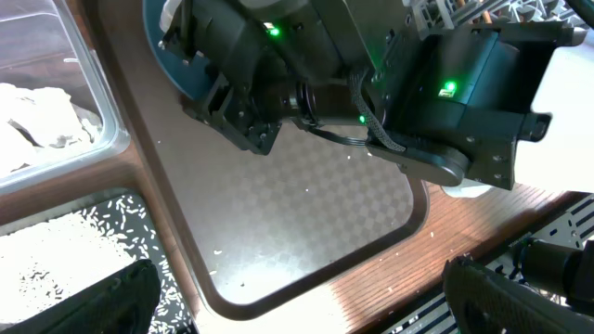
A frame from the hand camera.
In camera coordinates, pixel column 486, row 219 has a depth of 43.6cm.
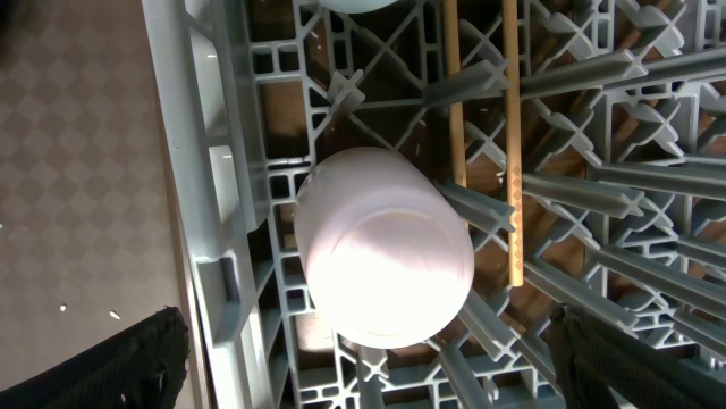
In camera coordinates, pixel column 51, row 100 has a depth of 19.8cm.
